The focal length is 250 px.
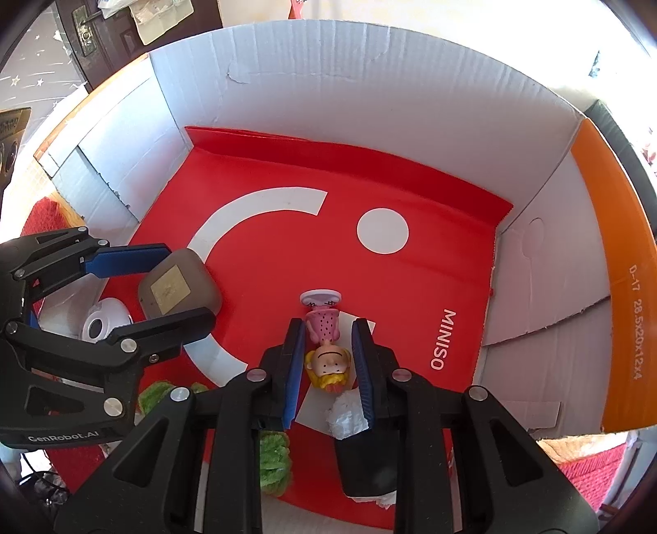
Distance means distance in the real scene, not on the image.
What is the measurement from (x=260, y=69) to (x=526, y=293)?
196 mm

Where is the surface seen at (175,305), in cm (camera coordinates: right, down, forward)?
(-7.8, 1.5, 12.2)

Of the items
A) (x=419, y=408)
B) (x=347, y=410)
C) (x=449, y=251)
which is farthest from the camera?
(x=449, y=251)

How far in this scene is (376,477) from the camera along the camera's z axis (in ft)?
0.263

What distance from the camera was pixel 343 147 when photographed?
14.4cm

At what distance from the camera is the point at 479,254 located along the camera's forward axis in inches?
5.44

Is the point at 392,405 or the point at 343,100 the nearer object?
the point at 392,405

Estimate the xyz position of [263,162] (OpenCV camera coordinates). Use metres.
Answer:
(-0.042, -0.085, 0.171)

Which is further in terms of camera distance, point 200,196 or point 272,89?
point 200,196

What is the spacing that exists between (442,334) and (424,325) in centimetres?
1.1

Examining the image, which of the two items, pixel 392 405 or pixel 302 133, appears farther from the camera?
pixel 302 133

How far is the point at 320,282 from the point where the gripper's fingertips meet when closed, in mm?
35

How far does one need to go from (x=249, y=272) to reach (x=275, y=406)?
0.089 metres

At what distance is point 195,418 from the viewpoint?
64mm

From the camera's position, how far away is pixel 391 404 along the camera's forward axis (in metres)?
0.071

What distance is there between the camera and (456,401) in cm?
6.9

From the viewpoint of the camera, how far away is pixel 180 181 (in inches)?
6.80

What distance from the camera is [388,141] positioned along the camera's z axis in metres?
0.131

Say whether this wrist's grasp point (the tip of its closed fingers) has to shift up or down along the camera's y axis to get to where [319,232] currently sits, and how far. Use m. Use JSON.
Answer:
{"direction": "up", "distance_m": 0.063}

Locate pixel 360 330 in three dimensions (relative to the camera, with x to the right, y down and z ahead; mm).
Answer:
(18, 22, 108)

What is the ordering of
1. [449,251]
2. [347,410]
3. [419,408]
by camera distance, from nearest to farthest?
[419,408] < [347,410] < [449,251]

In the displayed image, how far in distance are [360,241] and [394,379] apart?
87 mm

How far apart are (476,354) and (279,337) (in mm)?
111

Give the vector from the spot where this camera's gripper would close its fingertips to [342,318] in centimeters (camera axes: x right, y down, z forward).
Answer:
(1.1, -1.5, 0.2)

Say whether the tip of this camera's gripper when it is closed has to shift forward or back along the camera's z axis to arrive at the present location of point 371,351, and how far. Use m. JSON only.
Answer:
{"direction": "back", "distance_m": 0.035}

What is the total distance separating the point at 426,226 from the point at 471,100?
0.269ft

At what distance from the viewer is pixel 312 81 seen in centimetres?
11.0
